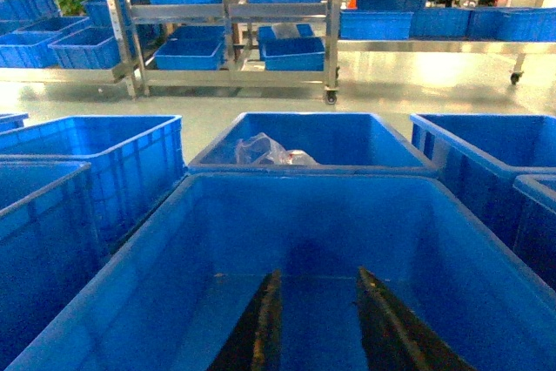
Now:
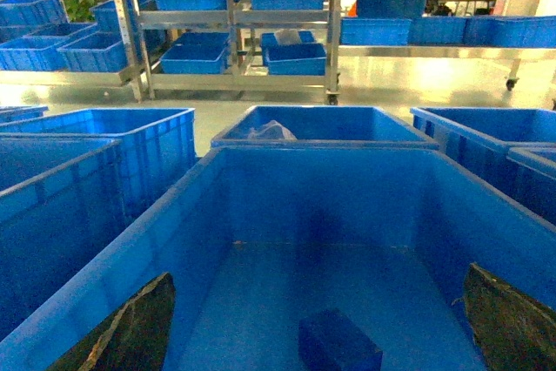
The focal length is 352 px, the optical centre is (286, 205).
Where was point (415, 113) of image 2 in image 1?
[414, 121]
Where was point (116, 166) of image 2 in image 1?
[85, 194]
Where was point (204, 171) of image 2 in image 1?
[173, 210]
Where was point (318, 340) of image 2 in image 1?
out of view
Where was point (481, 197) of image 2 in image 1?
[484, 250]
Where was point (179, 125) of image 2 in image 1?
[164, 136]
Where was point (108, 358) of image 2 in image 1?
on the gripper
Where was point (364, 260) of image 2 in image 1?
[354, 298]
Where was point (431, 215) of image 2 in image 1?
[428, 252]
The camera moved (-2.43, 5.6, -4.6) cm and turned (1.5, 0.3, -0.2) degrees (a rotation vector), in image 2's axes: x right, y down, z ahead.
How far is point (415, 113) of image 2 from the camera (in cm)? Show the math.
Same point in image 1: (414, 121)
Lens distortion: small
With the camera's turn undone = (414, 121) rotated by (-1.5, -0.3, 0.2) degrees = (411, 131)
Disparity in y = 131 - 113 = 18 px
Pixels from centre = 131 - 205 = -74 px
Depth = (focal length × move down - pixels from centre × move ahead) / disparity = (352 × 5.6 - (-74) × (-4.6)) / 18 = (1971.2 - 340.4) / 18 = 1630.8 / 18 = 90.6 cm
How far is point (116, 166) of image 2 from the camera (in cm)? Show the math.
Same point in image 1: (85, 194)
Lens distortion: small
With the camera's turn undone = (85, 194) rotated by (-1.5, -0.3, 0.2) degrees = (83, 202)
Disparity in y = 202 - 166 = 36 px
Pixels from centre = 202 - 205 = -3 px
Depth = (focal length × move down - pixels from centre × move ahead) / disparity = (352 × 5.6 - (-3) × (-4.6)) / 36 = (1971.2 - 13.8) / 36 = 1957.4 / 36 = 54.4 cm
